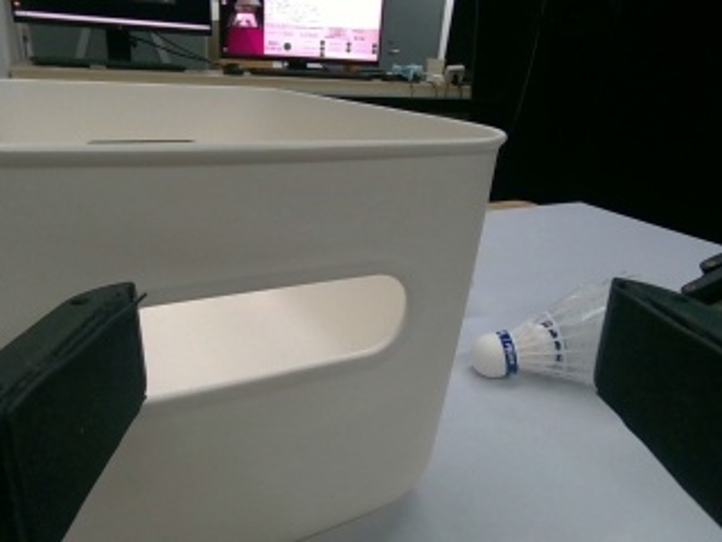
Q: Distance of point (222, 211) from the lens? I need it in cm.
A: 10.8
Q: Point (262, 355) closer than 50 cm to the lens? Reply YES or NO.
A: YES
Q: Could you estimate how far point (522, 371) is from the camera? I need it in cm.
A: 29.8
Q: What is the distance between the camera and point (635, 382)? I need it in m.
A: 0.087
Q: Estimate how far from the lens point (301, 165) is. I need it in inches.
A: 4.5
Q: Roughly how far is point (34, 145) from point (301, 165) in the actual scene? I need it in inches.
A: 2.1
